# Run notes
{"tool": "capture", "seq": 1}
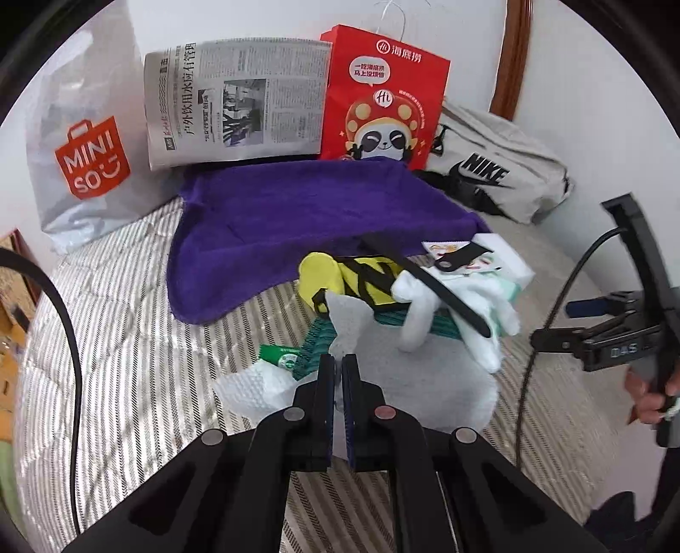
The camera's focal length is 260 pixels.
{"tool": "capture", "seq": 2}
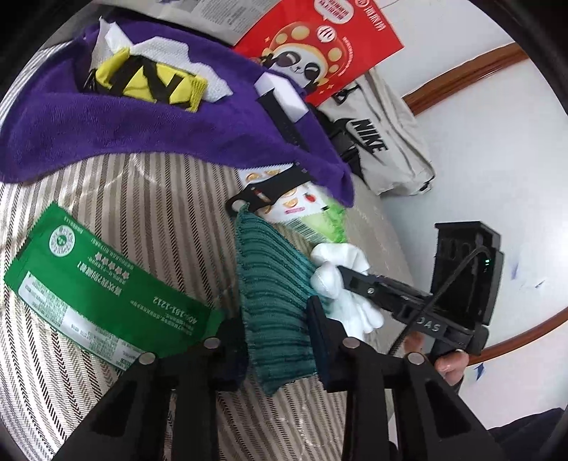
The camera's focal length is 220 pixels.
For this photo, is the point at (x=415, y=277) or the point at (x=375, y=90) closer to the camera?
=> the point at (x=375, y=90)
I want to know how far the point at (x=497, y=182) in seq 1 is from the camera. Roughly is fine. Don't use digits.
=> forty centimetres
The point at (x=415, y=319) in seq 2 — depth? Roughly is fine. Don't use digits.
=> thirteen centimetres
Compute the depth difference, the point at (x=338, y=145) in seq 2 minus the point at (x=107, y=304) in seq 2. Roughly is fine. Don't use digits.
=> thirty-two centimetres
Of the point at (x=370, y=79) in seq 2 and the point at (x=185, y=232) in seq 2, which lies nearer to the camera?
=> the point at (x=185, y=232) in seq 2
